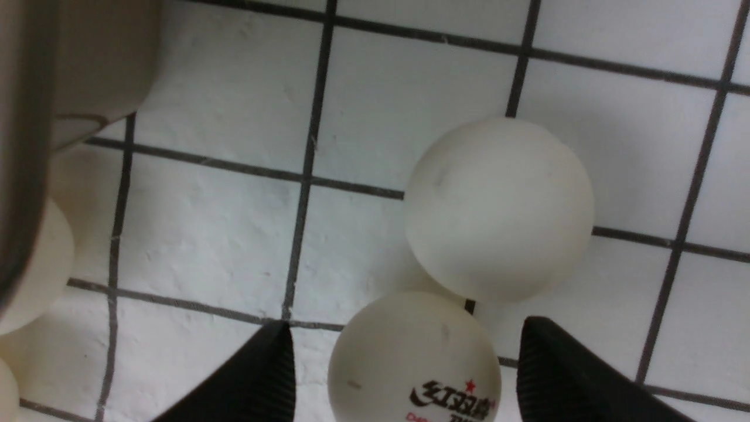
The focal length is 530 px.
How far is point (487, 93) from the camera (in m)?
0.133
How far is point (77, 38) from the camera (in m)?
0.087
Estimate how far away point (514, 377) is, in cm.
14.6
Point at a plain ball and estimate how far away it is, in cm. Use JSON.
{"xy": [498, 207], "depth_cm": 10.2}
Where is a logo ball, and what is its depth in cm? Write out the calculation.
Location: (413, 358)
Endpoints: (330, 356), (496, 356)
Apparent span = 496 - 330 = 166 px
Physical span ~ 3.7 cm
Depth = focal length * physical span / apparent span = 530 * 3.7 / 166 = 11.8 cm
